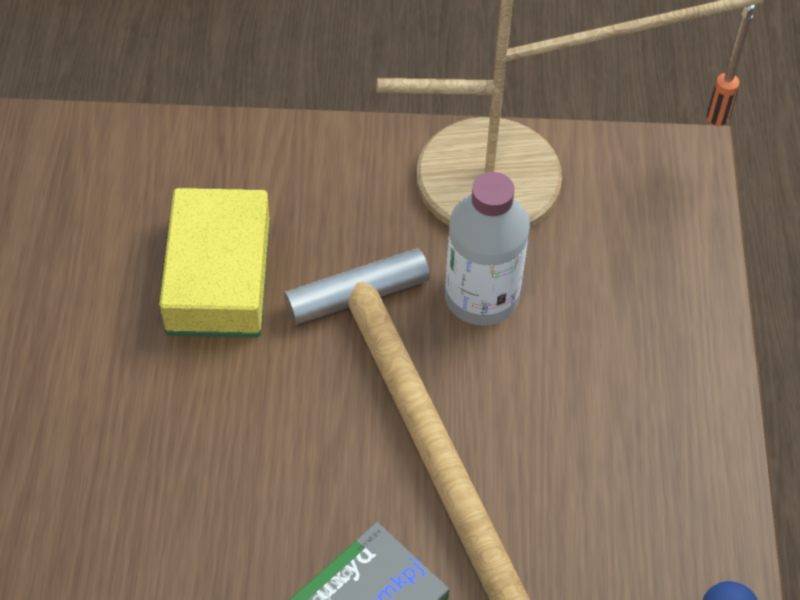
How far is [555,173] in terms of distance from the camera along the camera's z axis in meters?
1.241

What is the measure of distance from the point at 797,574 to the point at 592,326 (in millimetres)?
1007

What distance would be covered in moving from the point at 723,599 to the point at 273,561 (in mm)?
306

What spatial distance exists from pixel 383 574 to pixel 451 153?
0.382 m

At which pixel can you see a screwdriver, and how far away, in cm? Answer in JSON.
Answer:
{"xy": [728, 80], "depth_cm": 117.4}

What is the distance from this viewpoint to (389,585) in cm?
102.1

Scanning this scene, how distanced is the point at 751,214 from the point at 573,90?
0.363m

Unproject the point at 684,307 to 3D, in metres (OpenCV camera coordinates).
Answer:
(0.221, 0.006, 1.186)

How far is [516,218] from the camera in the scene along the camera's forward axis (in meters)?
1.097

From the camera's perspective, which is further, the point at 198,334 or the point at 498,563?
the point at 198,334

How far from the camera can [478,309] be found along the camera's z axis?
1.156m

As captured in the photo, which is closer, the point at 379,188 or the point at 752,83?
the point at 379,188

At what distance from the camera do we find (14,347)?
115.6 cm

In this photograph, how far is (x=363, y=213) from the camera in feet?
4.043

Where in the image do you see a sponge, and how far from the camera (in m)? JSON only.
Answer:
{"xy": [215, 263], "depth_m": 1.152}

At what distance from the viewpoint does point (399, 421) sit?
1125 mm

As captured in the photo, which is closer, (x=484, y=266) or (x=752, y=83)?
(x=484, y=266)

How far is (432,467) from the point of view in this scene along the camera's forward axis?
1.082 m

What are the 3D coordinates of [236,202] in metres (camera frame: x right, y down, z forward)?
(-0.127, -0.076, 1.185)
